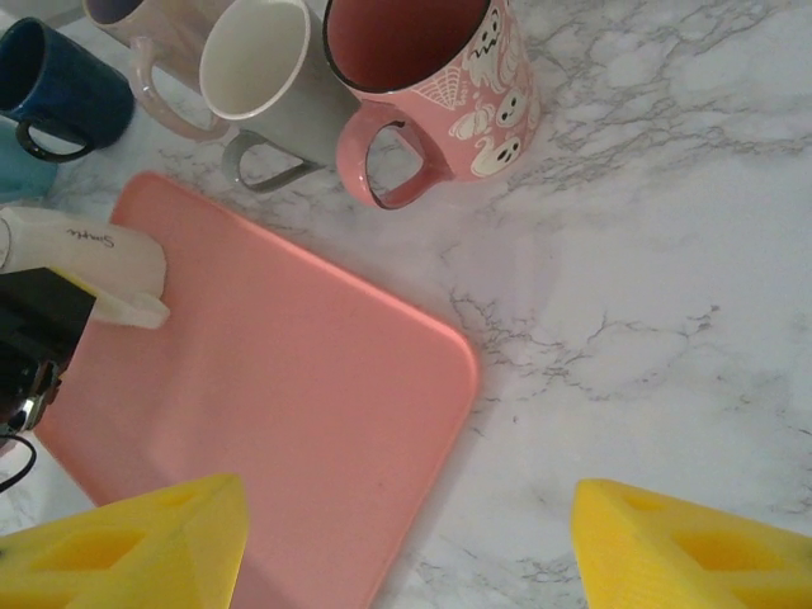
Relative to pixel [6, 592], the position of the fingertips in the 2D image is higher.
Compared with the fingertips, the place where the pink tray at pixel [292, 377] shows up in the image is higher.
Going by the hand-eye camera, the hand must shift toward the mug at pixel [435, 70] up.
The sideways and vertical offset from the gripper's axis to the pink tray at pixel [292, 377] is 85 mm left and 123 mm down.
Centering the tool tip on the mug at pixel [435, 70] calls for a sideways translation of 10 mm right.
